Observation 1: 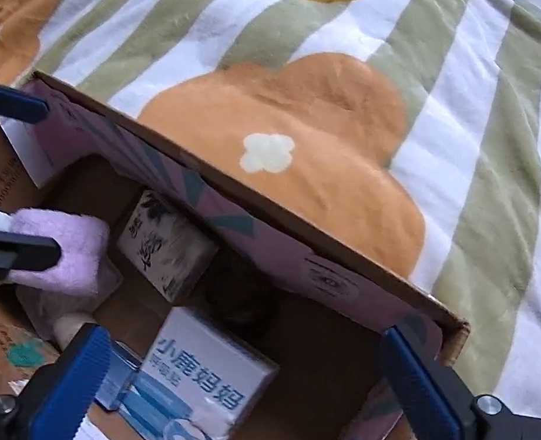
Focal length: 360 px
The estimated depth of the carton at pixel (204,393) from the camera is 175 mm.
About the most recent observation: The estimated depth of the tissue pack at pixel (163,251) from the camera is 230 mm.
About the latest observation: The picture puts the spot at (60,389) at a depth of 73 mm.
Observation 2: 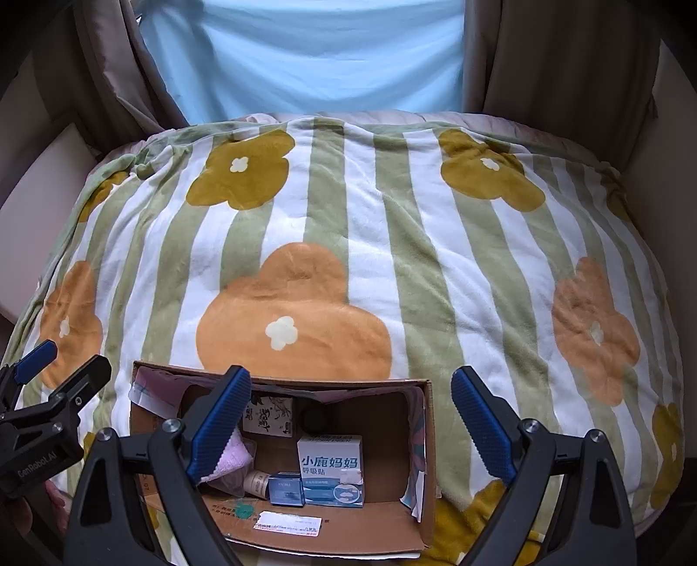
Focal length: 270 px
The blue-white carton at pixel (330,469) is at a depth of 237 mm.
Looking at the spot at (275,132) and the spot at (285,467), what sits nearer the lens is the spot at (285,467).
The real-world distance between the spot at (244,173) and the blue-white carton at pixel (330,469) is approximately 561 mm.
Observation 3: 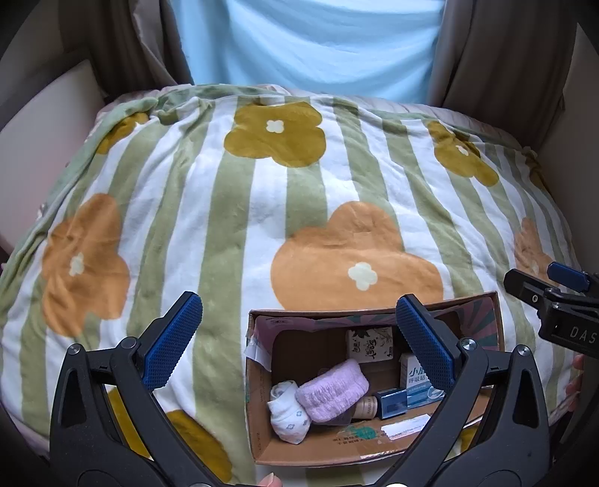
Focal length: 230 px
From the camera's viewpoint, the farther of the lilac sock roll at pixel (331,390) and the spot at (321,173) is the spot at (321,173).
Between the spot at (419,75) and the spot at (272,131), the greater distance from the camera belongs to the spot at (419,75).
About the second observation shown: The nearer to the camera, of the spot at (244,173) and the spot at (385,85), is the spot at (244,173).
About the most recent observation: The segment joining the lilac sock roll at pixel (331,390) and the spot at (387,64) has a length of 1097 mm.
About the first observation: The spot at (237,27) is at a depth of 368 mm.
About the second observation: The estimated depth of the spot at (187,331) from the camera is 359 mm.
